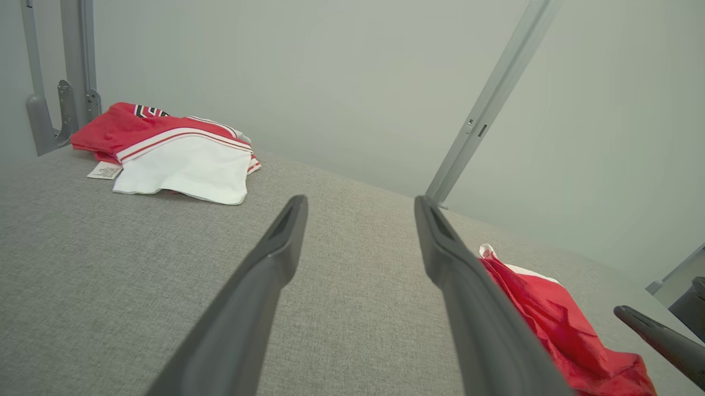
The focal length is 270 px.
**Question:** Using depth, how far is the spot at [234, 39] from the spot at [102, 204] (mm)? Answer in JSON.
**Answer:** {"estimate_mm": 538}

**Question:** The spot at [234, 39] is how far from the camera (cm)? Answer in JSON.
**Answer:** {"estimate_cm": 63.6}

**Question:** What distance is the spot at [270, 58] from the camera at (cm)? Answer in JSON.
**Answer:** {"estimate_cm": 65.4}

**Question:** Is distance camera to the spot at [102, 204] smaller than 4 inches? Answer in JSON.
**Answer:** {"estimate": false}

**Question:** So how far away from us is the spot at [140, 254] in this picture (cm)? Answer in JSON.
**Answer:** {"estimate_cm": 22.0}

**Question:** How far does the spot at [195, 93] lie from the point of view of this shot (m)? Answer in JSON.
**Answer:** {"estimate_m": 0.699}

